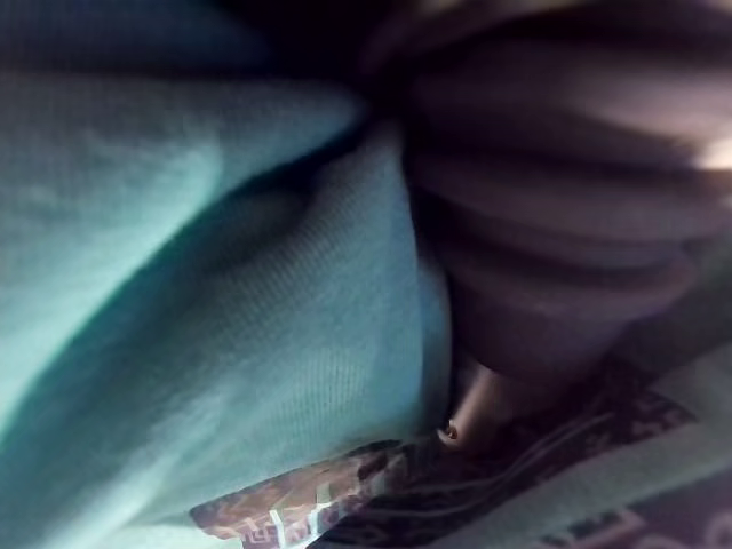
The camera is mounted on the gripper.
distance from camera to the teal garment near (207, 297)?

Approximately 45 mm.

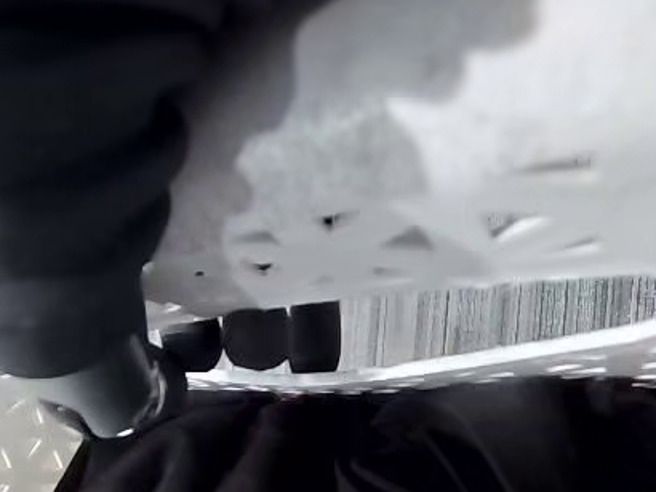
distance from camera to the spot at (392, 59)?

Approximately 51 mm.

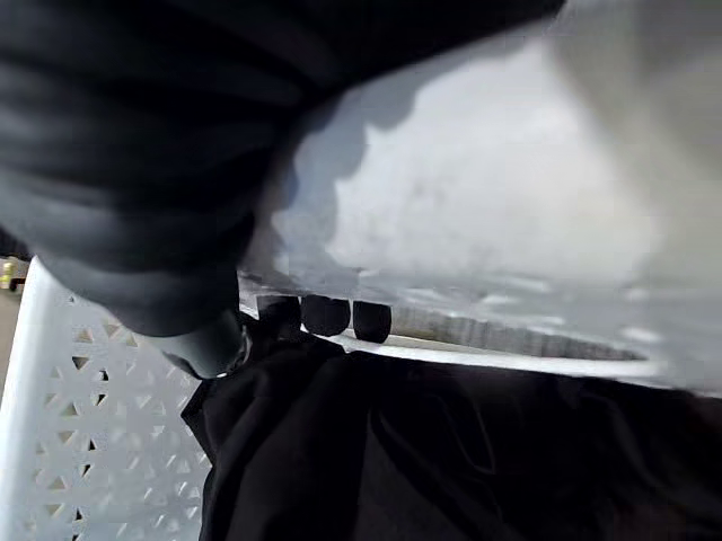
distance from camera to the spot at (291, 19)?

Approximately 39 mm.

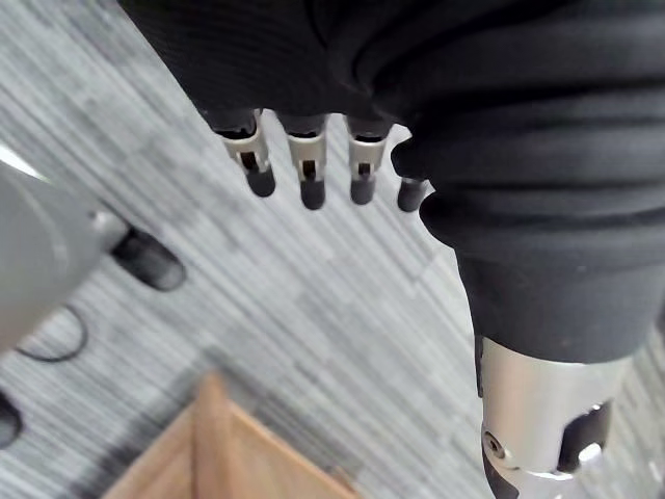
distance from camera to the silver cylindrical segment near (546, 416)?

Approximately 91 mm.

